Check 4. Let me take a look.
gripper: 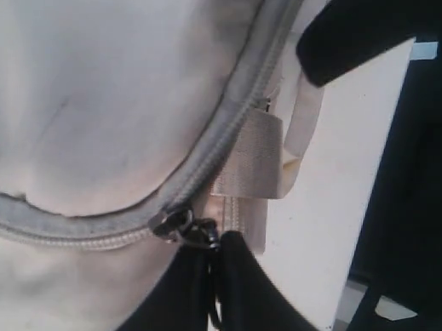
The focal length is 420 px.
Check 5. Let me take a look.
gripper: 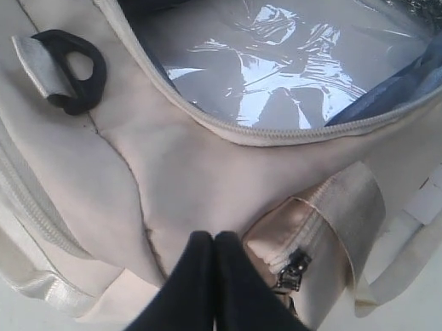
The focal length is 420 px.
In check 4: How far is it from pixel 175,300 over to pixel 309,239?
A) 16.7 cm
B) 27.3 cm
B) 27.3 cm
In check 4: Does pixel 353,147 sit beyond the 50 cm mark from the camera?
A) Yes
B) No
B) No
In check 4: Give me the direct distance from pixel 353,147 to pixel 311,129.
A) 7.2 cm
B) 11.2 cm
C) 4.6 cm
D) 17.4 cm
C) 4.6 cm
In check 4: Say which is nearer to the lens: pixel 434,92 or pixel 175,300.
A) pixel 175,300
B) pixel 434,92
A) pixel 175,300
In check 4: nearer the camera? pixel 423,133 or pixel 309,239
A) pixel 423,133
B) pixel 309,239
B) pixel 309,239
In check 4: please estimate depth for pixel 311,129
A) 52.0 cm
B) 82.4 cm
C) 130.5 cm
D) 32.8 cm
D) 32.8 cm
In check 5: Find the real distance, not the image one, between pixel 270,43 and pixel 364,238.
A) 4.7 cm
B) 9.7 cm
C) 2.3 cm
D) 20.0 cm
D) 20.0 cm
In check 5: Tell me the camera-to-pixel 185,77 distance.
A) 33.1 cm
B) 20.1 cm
A) 33.1 cm
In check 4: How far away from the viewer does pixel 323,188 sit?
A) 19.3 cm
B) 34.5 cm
B) 34.5 cm
